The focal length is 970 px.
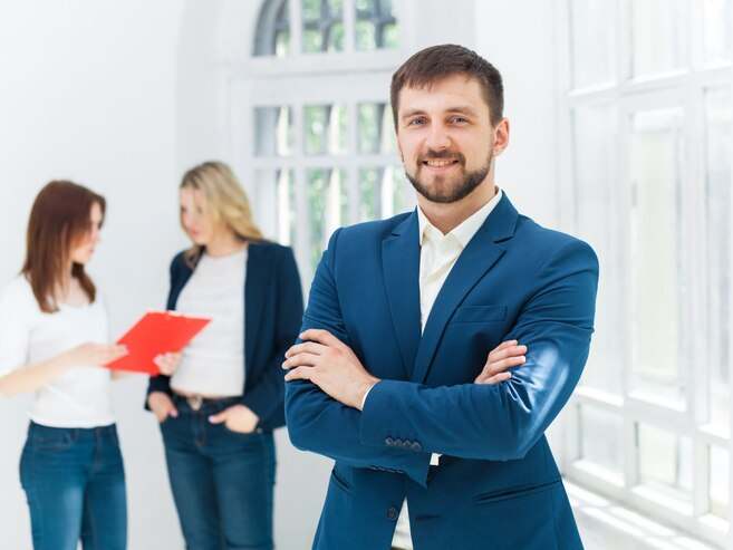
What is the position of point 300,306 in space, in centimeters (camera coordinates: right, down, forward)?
(-22, 11, 330)

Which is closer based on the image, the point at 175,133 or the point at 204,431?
the point at 204,431

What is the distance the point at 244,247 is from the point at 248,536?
98cm

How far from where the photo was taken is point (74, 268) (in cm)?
323

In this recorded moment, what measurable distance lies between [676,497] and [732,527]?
28.8 inches

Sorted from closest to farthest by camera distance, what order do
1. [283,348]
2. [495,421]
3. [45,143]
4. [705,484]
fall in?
1. [495,421]
2. [705,484]
3. [283,348]
4. [45,143]

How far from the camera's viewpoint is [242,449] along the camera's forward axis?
322cm

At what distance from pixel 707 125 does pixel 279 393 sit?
157cm

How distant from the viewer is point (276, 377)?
3.23 meters

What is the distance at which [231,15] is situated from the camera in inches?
171

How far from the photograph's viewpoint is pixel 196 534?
3326 mm

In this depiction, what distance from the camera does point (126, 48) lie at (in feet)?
13.6

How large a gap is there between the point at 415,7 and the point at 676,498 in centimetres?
214

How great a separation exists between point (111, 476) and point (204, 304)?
2.14ft

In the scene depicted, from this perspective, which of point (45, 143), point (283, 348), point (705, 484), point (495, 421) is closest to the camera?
point (495, 421)

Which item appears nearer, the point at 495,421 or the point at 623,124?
the point at 495,421

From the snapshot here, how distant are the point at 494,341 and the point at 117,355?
1.64 meters

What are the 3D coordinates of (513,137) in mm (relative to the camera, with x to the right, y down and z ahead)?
(516, -481, 3386)

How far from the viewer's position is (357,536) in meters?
1.78

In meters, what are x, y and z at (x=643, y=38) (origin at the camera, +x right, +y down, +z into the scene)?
(0.86, -0.73, 3.00)

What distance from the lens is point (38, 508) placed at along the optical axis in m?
2.97

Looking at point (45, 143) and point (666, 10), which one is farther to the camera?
point (45, 143)

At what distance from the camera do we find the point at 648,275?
9.88 feet
